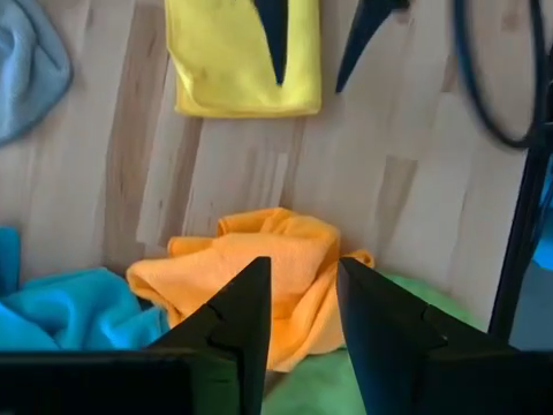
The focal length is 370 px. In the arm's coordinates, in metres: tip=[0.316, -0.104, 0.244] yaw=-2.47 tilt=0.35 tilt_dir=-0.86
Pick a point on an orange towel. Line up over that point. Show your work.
Orange towel: pixel (287, 243)
Going straight down, the gripper lands at: (292, 235)
Gap right in the image: about -0.005 m
Gap up in the image: about -0.006 m
Image right, in the arm's axes = (cos(yaw), sin(yaw)) = (cos(-2.47), sin(-2.47)) = (-0.783, -0.622)
Image up, in the arm's axes = (-sin(yaw), cos(yaw)) = (0.622, -0.783)
Move = gap right * image right + gap up * image up = -0.005 * (-0.783, -0.622) + (-0.006) * (0.622, -0.783) = (0.000, 0.008) m
New position = tip + move = (0.316, -0.104) + (0.000, 0.008) = (0.316, -0.096) m
Length of the move = sqrt(0.000^2 + 0.008^2) = 0.008 m
Lined up before moving (within 0.02 m)? 0.008 < 0.02, so yes
